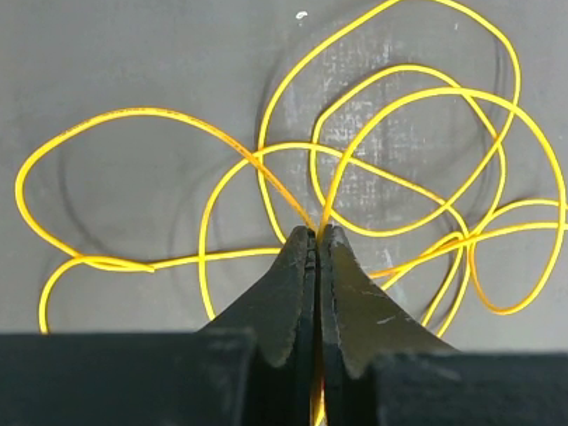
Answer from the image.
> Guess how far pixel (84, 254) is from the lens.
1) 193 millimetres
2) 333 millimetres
1)
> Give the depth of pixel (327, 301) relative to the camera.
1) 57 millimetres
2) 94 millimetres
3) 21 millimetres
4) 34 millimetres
2)
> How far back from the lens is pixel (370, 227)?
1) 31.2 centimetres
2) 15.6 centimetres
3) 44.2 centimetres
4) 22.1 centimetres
4)
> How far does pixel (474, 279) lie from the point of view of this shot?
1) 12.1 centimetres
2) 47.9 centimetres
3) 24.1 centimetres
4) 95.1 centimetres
3)
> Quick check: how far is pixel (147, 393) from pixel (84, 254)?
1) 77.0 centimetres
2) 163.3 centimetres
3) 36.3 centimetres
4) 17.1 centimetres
4)
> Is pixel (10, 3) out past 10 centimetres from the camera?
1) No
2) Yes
2)
